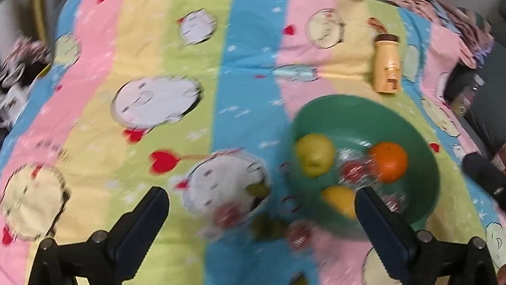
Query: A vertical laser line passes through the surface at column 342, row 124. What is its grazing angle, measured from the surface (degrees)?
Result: 20°.
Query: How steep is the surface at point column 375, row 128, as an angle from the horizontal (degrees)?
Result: 75°.
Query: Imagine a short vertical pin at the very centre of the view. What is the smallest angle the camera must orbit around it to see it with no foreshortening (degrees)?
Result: 48°.
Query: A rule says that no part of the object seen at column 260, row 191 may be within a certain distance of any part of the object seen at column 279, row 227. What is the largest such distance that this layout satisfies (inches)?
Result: 1.4 inches.
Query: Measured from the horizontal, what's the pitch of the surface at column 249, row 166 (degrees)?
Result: 0°.
